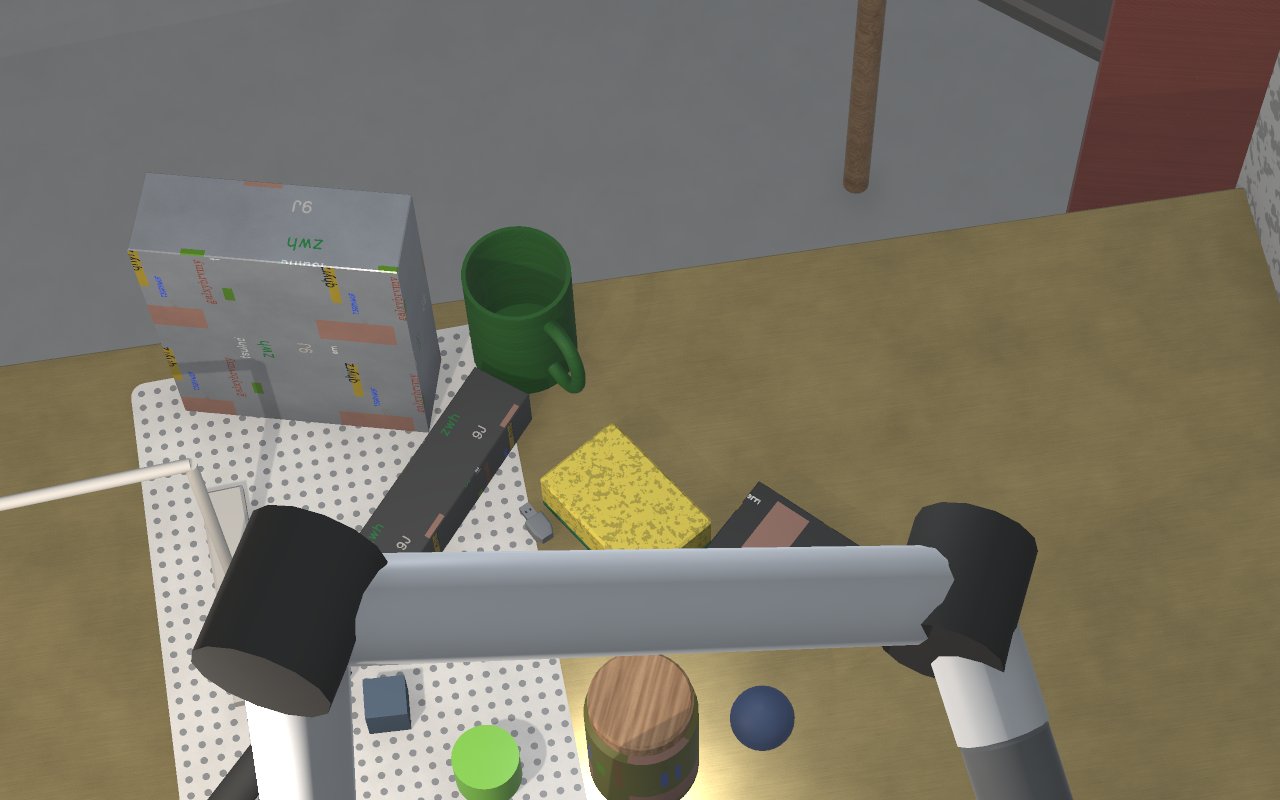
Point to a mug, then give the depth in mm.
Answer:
(518, 288), 1911 mm

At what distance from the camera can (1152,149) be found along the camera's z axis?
234.5 cm

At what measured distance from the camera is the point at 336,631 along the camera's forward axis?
1.084m

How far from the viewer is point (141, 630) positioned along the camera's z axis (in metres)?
1.821

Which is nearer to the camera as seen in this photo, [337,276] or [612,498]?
[337,276]

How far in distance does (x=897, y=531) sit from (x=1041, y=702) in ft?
1.858

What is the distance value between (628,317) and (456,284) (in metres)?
0.933

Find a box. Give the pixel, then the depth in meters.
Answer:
(451, 467), 1.830 meters

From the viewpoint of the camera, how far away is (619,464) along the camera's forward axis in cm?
183.1

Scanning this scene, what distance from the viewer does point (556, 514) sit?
72.81 inches

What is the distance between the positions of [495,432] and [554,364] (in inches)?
2.78

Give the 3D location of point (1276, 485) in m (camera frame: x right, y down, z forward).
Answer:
(0.443, 0.059, 1.854)

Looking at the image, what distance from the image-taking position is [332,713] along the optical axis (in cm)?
116.9

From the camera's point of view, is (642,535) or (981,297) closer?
(642,535)

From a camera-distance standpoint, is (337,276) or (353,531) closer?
(353,531)

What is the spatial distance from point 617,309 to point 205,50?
120.6 cm

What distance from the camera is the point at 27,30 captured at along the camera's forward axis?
301.2 centimetres

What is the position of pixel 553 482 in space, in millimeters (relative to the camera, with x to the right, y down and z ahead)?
(-59, 56, 1825)

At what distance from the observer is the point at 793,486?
1862 millimetres
